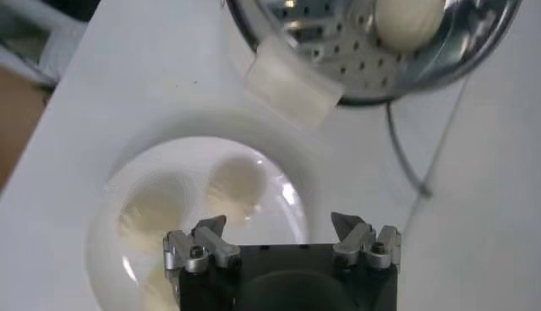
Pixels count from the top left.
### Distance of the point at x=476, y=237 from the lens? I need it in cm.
44.0cm.

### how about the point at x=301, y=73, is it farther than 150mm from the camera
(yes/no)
Yes.

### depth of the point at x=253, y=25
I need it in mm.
252mm.

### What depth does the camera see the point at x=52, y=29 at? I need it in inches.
32.1in.

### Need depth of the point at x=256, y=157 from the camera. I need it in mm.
421mm.

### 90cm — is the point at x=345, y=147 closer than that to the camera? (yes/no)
Yes.

